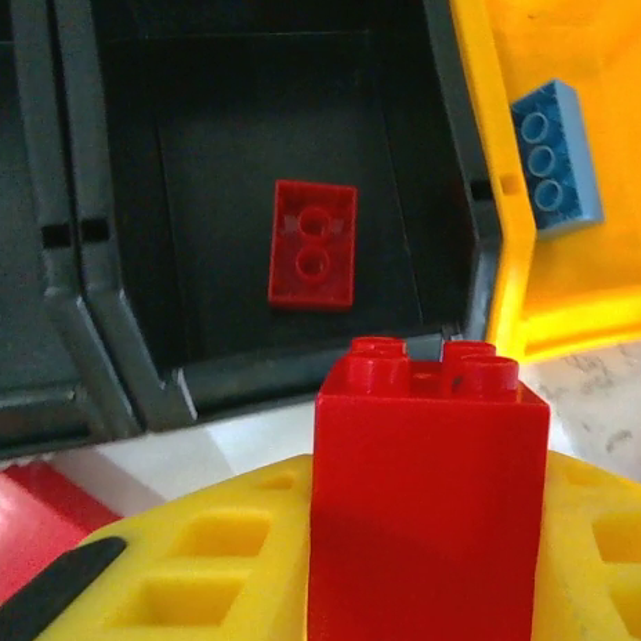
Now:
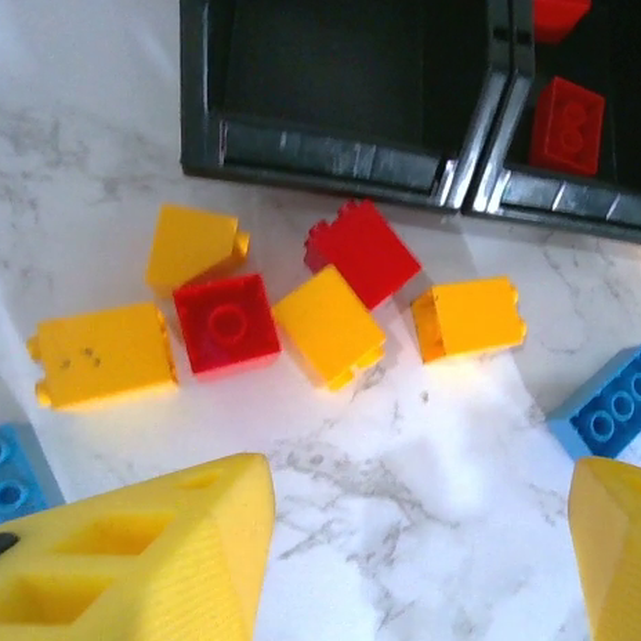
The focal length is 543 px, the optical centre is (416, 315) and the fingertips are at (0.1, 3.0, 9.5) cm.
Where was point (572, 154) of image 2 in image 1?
[317, 284]
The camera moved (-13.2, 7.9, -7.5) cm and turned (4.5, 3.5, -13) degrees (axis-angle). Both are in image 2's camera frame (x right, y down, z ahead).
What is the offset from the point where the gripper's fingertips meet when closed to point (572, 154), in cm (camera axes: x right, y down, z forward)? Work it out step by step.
Match in image 1: (317, 284)
Lens distortion: small
Without the rotation = (317, 284) rotated by (-4.5, -3.5, 13) degrees = (288, 301)
Disparity in x = 288 - 572 = -284 px
Pixels from centre = 288 - 416 = -128 px
Depth = (focal length * move right - pixels from centre * move ahead) / disparity = (543 * (-13.2) - (-128) * (-7.5)) / (-284) = (-7167.6 - 960) / (-284) = -8127.6 / (-284) = 28.6 cm
Right of the camera = (x - centre x) * depth / focal length = (572 - 416) * 28.6 / 543 = 8.2 cm
Down from the camera = (y - centre y) * depth / focal length = (154 - 315) * 28.6 / 543 = -8.5 cm
Offset = (right, down, depth) - fingertips = (8.2, -8.5, 28.6) - (0.1, 3.0, 9.5) = (8.1, -11.5, 19.1) cm
Between the fingers? no
